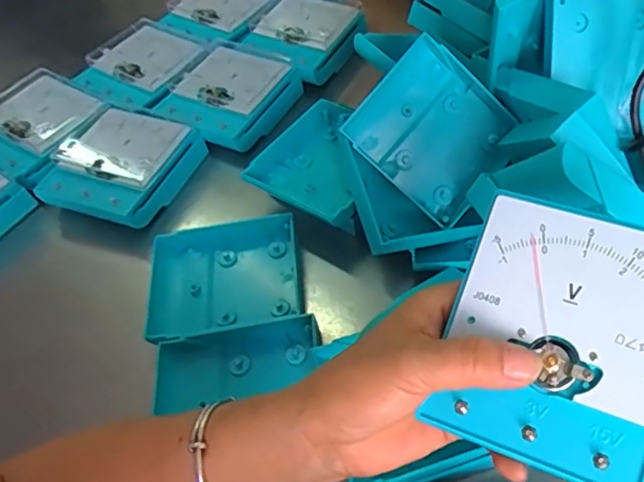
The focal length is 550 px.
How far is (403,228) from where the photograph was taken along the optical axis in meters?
0.431

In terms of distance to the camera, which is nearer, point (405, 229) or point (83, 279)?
point (405, 229)

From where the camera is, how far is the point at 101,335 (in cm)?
67.8

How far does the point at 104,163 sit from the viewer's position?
52.6cm

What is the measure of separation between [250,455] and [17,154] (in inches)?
16.76

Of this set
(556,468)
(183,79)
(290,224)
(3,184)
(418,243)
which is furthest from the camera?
(183,79)

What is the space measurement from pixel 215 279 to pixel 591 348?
326mm

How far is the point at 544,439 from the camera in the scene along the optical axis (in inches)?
8.47

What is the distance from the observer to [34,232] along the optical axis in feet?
1.813

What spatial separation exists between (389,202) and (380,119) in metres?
0.064

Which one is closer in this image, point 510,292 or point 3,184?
point 510,292

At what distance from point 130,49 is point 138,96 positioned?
75 millimetres

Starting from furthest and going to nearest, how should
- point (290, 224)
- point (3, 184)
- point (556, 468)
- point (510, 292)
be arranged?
point (3, 184)
point (290, 224)
point (510, 292)
point (556, 468)

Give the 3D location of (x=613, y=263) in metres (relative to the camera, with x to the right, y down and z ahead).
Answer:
(0.127, 0.010, 0.222)

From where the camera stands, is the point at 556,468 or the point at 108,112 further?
the point at 108,112

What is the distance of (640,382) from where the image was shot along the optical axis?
8.01 inches

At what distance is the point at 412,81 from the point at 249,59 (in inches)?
9.14

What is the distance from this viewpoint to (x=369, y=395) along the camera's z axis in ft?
0.759

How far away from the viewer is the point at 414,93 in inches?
16.74

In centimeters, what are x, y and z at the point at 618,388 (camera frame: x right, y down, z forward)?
(12.2, 6.1, 20.6)

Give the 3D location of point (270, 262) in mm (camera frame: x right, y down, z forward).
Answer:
(-41, 19, 476)

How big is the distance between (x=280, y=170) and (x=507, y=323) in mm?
313

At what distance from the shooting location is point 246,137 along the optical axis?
0.551 meters
